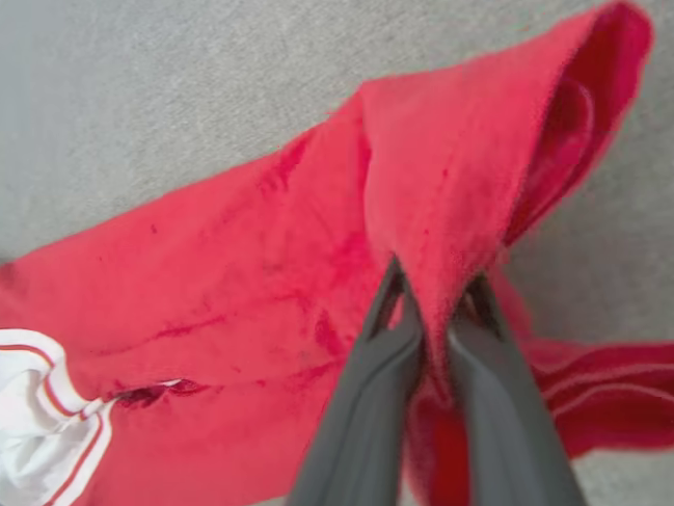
Say the depth of the surface at [670, 263].
133 millimeters.
What's the spatial distance between the surface at [333, 230] and the surface at [648, 182]?
112 millimeters.
Camera-to-surface at [259, 379] range?
237 millimeters.
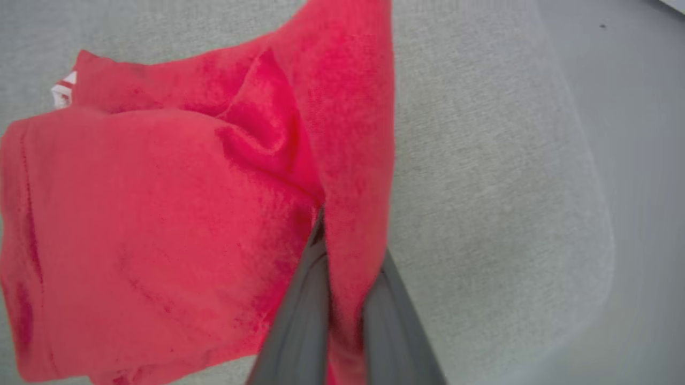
Say the depth of the surface at [164, 205].
134 millimeters.
What's the spatial distance between the surface at [555, 312] and the surface at [164, 205]?
240 millimeters.
Camera-to-surface at [442, 40] range?
163 millimeters.
